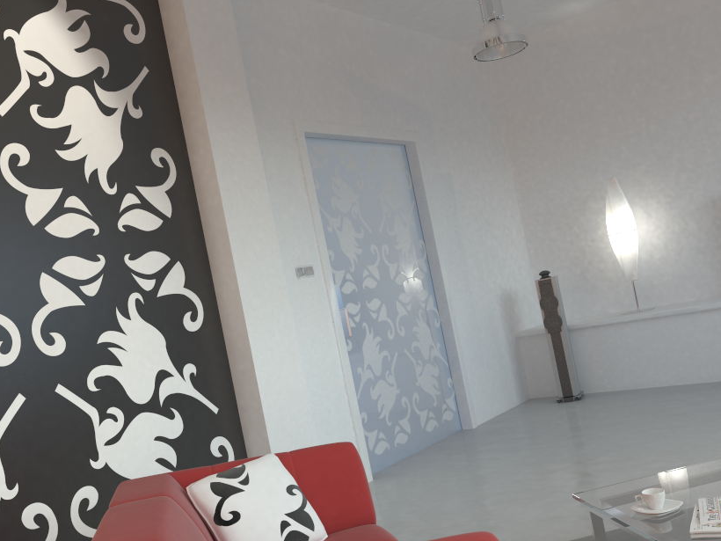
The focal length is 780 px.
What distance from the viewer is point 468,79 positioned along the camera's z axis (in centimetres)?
765

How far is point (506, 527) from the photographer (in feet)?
12.4

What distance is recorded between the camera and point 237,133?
4.68m

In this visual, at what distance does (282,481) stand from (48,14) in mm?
2734

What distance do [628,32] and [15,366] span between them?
6.07 m

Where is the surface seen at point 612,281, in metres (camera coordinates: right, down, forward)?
(2.43, 0.11, 7.51)

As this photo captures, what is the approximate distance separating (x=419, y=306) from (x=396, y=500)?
206cm

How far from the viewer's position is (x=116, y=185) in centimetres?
417

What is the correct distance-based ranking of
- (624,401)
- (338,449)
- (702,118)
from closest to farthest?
1. (338,449)
2. (624,401)
3. (702,118)

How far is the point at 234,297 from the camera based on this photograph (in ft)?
14.7

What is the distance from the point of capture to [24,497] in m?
3.47

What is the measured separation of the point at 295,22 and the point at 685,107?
11.9 ft

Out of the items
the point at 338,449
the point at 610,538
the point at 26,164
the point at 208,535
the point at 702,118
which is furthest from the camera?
the point at 702,118

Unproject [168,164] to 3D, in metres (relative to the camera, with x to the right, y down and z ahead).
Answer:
(-1.10, -0.60, 4.48)

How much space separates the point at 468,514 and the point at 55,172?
9.06ft

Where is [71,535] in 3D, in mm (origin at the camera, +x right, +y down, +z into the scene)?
(-1345, 1232, 3608)

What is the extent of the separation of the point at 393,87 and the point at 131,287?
326cm

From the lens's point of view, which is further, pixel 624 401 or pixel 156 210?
pixel 624 401

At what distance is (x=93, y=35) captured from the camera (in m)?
4.24

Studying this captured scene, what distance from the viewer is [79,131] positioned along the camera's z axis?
4.06 metres

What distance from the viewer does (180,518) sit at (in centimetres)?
236

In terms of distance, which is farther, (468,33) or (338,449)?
(468,33)

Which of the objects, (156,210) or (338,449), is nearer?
(338,449)
